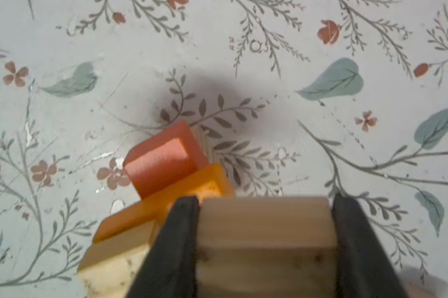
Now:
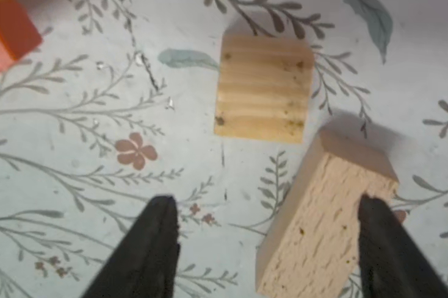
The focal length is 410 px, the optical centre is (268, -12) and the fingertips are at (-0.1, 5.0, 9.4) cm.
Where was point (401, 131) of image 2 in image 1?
[446, 280]
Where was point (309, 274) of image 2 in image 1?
out of view
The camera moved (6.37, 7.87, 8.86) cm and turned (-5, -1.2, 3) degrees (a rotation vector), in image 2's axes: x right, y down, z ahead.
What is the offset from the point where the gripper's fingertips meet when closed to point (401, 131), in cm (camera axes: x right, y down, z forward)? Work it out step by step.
Same point in image 1: (446, 280)
Lens distortion: small, but non-square pixels can throw off triangulation
Estimated depth ≈ 15.2 cm
Right of the camera ≈ 4.9 cm
Down from the camera ≈ 5.0 cm
Offset = (right, down, depth) − fingertips = (4.9, 5.0, 15.2) − (-0.1, 5.0, 9.4) = (5.0, 0.0, 5.8) cm
Would the fingertips close on that exact spot? no
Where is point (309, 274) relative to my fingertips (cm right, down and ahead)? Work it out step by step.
Same point in image 1: out of view, so can't triangulate
Estimated depth ≈ 14.7 cm
Right of the camera ≈ 1.5 cm
Down from the camera ≈ 9.6 cm
Offset = (right, down, depth) − fingertips = (1.5, 9.6, 14.7) − (-0.1, 5.0, 9.4) = (1.6, 4.6, 5.3) cm
Would the fingertips close on that exact spot? no
